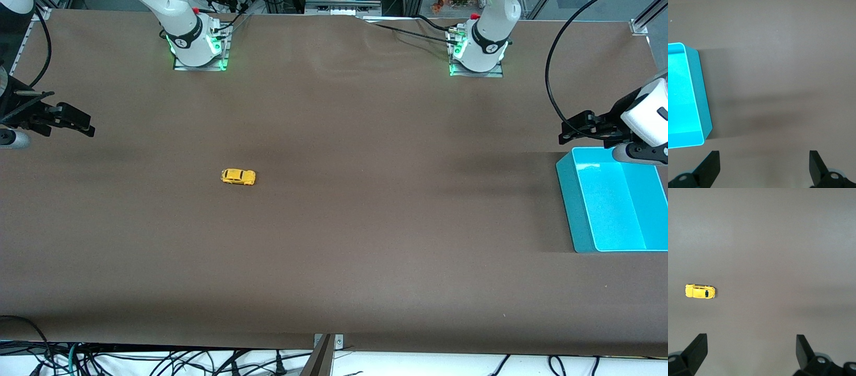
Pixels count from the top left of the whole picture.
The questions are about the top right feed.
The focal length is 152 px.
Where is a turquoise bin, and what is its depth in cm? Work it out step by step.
Pixel: (703, 113)
Edges: (680, 42), (680, 147)
Apparent span = 147 - 42 = 105 px
Physical span ≈ 33.6 cm
Distance = focal length * physical span / apparent span = 152 * 33.6 / 105 = 48.6 cm
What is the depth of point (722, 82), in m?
0.55
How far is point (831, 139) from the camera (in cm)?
61.2
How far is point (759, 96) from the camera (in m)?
0.56
